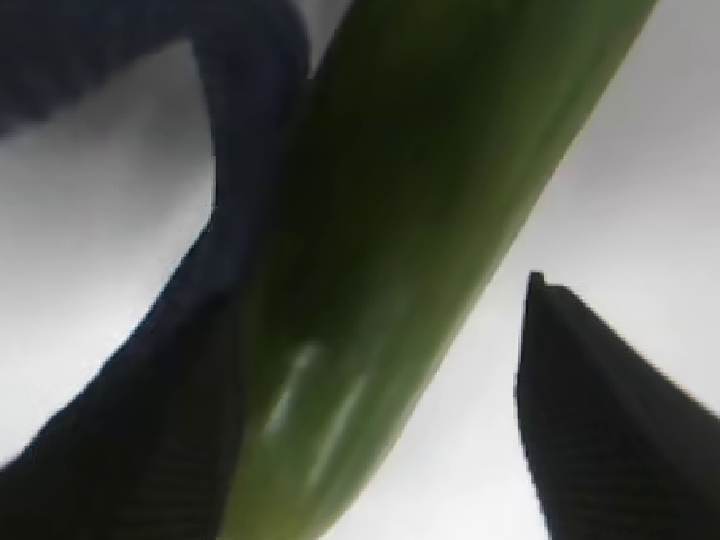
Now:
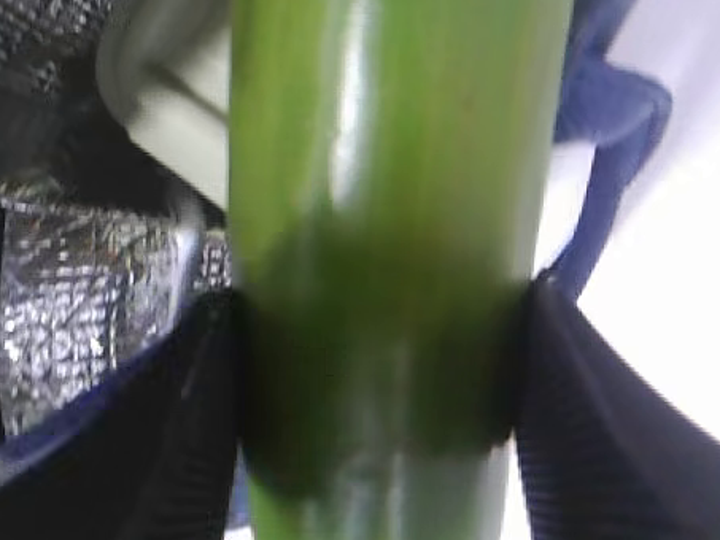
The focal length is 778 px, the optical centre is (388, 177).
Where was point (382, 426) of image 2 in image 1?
moved
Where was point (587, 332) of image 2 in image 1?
on the gripper
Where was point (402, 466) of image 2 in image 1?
moved
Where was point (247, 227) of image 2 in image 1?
moved
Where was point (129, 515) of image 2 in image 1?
on the gripper
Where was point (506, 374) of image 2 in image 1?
on the gripper
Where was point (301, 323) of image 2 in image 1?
moved
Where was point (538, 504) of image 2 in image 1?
on the gripper
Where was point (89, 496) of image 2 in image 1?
on the gripper
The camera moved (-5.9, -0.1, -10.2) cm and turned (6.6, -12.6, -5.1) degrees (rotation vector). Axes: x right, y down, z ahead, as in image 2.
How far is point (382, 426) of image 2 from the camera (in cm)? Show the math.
Same point in image 1: it moved, so can't triangulate
Depth by eye ≈ 10.6 cm
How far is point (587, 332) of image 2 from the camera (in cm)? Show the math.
Same point in image 1: it moves with the camera, so can't triangulate
Depth by eye ≈ 10.1 cm
